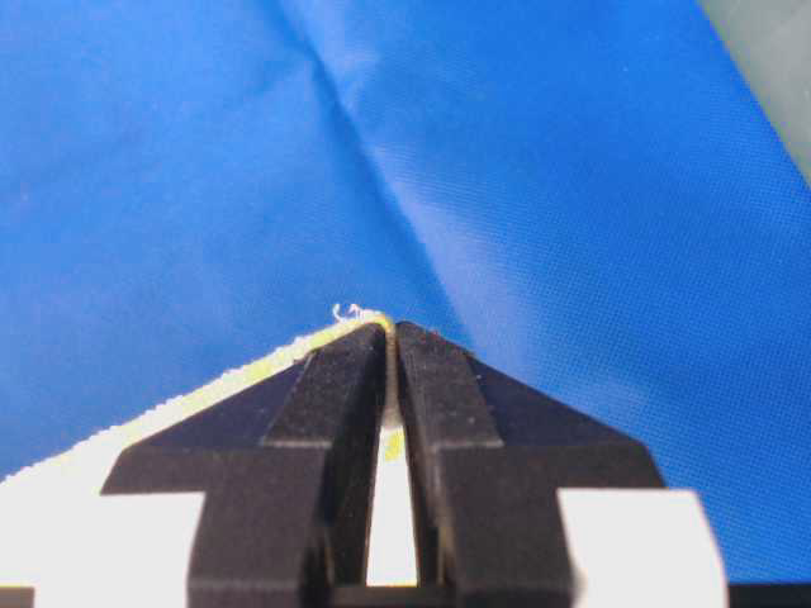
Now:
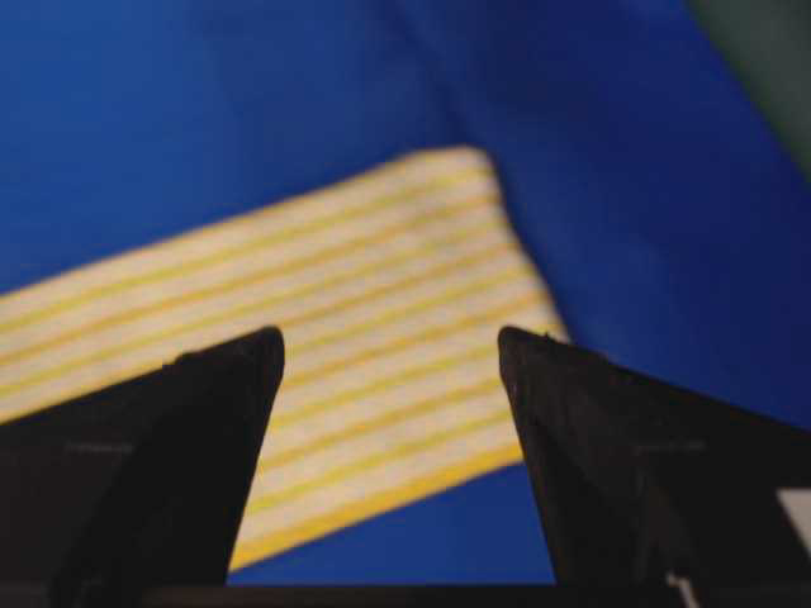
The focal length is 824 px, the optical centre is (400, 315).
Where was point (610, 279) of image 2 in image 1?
hidden
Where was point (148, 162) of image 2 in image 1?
out of view
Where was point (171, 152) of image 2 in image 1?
out of view
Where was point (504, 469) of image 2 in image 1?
out of view
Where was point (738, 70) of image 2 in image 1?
[751, 88]
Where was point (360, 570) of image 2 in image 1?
out of view
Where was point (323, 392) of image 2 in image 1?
out of view
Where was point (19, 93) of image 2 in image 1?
out of view
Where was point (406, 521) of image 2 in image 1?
out of view
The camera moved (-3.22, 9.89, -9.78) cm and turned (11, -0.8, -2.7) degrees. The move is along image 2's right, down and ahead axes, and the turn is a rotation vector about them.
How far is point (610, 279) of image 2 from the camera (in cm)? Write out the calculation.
Match in image 1: hidden, so can't triangulate
Depth by eye ≈ 33.8 cm
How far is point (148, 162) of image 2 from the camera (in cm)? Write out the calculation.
Match in image 1: out of view, so can't triangulate
Depth by eye ≈ 37.6 cm
